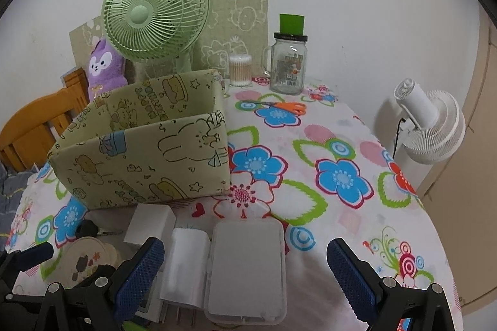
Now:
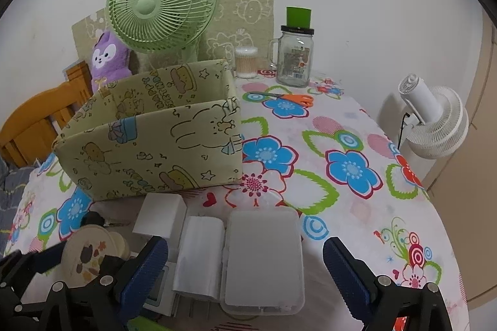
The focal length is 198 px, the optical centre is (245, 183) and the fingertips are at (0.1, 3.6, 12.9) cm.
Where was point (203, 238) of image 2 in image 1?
[188, 250]
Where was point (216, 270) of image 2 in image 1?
[201, 280]
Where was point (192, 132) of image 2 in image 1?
[178, 145]
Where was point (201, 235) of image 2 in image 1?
[186, 247]
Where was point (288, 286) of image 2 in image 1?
[270, 297]
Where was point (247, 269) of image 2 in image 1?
[230, 280]
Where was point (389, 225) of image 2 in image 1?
[379, 235]
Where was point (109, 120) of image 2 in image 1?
[101, 132]
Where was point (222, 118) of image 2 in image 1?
[207, 132]
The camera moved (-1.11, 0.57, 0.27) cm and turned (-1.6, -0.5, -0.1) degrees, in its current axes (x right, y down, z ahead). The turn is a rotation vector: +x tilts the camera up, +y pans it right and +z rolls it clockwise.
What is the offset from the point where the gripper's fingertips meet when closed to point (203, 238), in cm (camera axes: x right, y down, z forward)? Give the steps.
In image 1: (188, 250)
Lens distortion: too large to triangulate
Depth ≈ 13.1 cm
Right of the camera ≈ -2.9 cm
Down from the camera ≈ 3.9 cm
Offset = (right, down, depth) − fingertips = (-2.9, 3.9, 13.1) − (0.1, 3.6, 12.9) = (-3.0, 0.3, 0.2) cm
Would the fingertips close on that exact spot? maybe
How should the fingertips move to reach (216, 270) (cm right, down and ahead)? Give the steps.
In image 1: (201, 280)
Lens distortion: too large to triangulate
Depth ≈ 12.0 cm
Right of the camera ≈ -1.9 cm
Down from the camera ≈ 5.8 cm
Offset = (right, down, depth) − fingertips = (-1.9, 5.8, 12.0) − (0.1, 3.6, 12.9) = (-2.0, 2.2, -0.9) cm
Would the fingertips close on that exact spot? no
